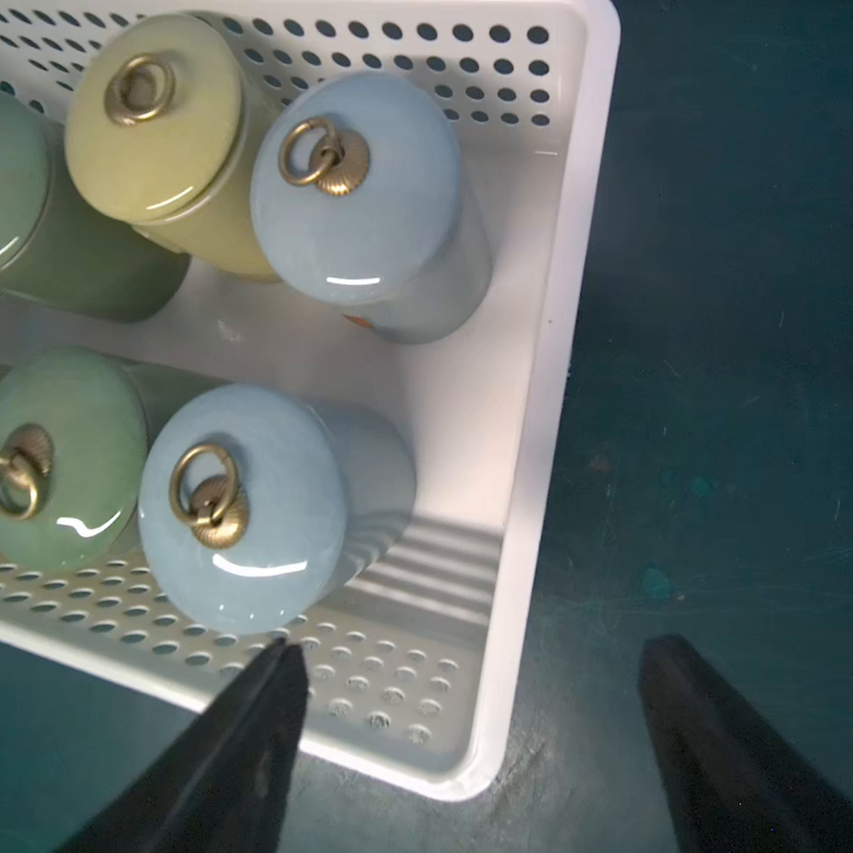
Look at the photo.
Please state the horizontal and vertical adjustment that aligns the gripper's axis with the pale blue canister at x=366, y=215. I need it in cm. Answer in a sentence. Aligning the claw with the pale blue canister at x=366, y=215 in the gripper's own frame takes 3.3 cm to the left and 7.1 cm up.
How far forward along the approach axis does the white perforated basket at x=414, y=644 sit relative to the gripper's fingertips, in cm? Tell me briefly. Something like 8.4 cm.
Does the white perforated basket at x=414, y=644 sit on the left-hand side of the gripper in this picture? Yes
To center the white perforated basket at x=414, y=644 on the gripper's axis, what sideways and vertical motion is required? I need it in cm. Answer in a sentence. You'd move 2.3 cm to the left and 9.4 cm down.
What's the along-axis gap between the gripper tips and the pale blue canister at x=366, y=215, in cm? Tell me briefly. 10.7 cm forward.
